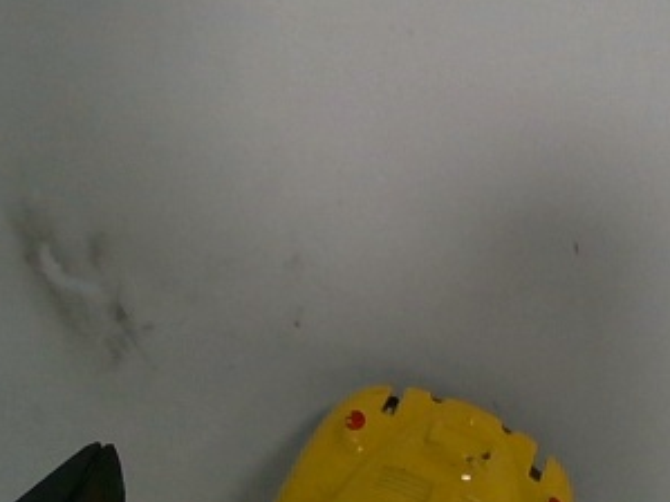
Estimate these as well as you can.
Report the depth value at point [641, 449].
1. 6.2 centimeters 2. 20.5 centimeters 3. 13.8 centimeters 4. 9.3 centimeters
3
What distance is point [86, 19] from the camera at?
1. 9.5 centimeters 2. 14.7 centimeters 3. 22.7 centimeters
2
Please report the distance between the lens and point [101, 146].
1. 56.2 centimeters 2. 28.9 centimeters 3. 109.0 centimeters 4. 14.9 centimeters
4
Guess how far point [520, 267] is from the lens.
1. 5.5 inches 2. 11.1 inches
1
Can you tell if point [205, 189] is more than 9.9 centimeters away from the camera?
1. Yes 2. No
1
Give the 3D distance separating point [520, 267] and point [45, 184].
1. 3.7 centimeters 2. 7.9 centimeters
2
